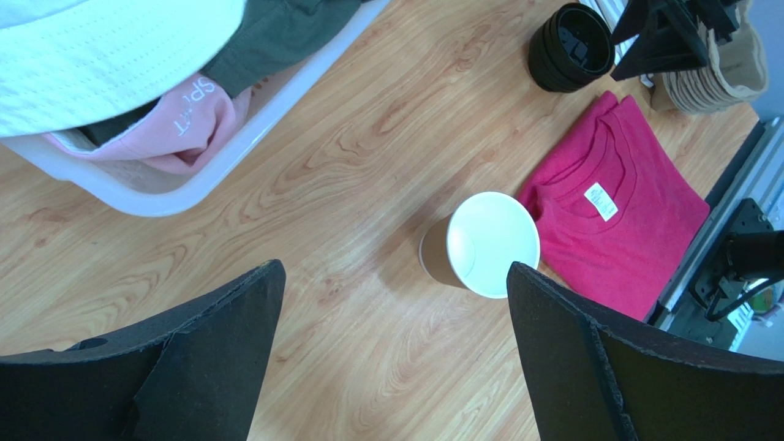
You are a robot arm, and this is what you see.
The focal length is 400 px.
### What is the distance that the fingertips are from the white basket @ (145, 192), in mm? Return JSON.
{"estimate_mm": 180}

### How far off is the cup @ (482, 239) from whoever took this picture, in mm? Return JSON.
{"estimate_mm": 386}

### How far should the end effector advance along its axis to be level with the red cloth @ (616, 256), in mm? Return JSON.
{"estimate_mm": 194}

